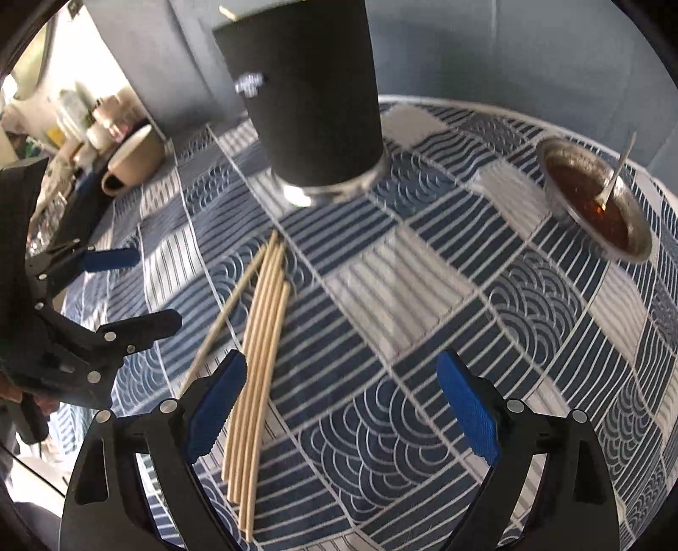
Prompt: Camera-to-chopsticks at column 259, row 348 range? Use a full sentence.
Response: The depth of the chopsticks at column 259, row 348 is 16.2 cm.

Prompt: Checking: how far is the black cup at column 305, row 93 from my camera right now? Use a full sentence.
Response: The black cup at column 305, row 93 has a depth from the camera of 13.1 cm.

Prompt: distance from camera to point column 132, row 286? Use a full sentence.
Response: From the look of it, point column 132, row 286 is 21.7 cm from the camera.

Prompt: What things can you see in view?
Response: Wooden sticks, black cylindrical container, metal bowl with spoon, mug, patterned tablecloth, grippers

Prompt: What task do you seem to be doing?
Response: I seem to be getting ready to pick up the thin wooden sticks from the table, perhaps to put them in the black container.

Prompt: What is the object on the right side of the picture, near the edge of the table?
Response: It is a metal bowl holding a dark reddish-brown liquid and a spoon.

